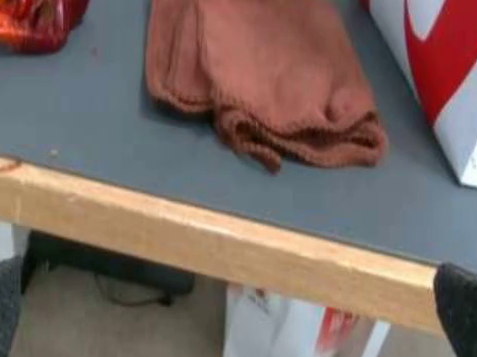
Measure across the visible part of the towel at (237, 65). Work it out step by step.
True size: about 14.9 cm
Edges: (146, 41), (376, 103)
Size in the image = sqrt((376 - 146)^2 + (103 - 41)^2) = 238 px
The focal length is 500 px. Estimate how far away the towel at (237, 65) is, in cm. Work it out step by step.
Depth = focal length * true size / size in the image = 500 * 14.9 / 238 = 31.3 cm
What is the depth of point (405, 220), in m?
0.258
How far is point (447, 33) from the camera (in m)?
0.310
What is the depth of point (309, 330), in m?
1.035
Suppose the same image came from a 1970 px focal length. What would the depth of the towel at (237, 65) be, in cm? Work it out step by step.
Depth = focal length * true size / size in the image = 1970 * 14.9 / 238 = 123.3 cm
